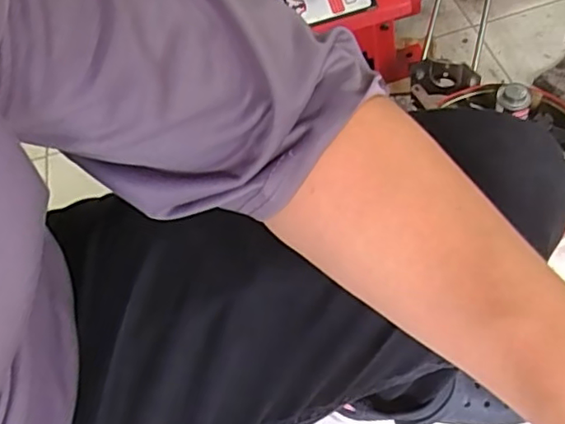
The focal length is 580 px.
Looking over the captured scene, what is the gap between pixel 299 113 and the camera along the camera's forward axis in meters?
0.249

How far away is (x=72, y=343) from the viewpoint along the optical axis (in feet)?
1.126

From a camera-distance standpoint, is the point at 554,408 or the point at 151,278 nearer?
the point at 554,408

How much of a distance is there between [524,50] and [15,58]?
0.950m

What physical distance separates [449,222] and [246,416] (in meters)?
0.196

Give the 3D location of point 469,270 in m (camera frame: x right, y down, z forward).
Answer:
(0.074, 0.023, 0.223)

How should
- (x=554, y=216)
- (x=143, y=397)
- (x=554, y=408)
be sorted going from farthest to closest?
(x=143, y=397) → (x=554, y=216) → (x=554, y=408)

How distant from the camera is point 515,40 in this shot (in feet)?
3.178

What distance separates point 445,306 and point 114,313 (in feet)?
0.639

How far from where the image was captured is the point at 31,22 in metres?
0.188

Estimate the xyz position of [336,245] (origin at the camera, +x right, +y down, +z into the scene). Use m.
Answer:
(0.025, 0.015, 0.258)

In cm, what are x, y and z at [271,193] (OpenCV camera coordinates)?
(-0.4, -0.9, 26.8)

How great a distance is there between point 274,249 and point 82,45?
0.146m

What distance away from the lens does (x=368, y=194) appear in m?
0.245

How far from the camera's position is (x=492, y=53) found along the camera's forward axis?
979 millimetres

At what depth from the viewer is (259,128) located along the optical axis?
259 millimetres

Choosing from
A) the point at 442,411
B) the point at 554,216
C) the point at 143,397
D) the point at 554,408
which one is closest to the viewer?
the point at 554,408

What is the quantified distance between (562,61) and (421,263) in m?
0.851

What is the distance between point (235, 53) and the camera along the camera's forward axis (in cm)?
23.8

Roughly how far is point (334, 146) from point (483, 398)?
498mm

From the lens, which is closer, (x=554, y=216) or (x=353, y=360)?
(x=554, y=216)

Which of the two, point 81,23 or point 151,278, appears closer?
point 81,23

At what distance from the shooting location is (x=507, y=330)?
8.24 inches
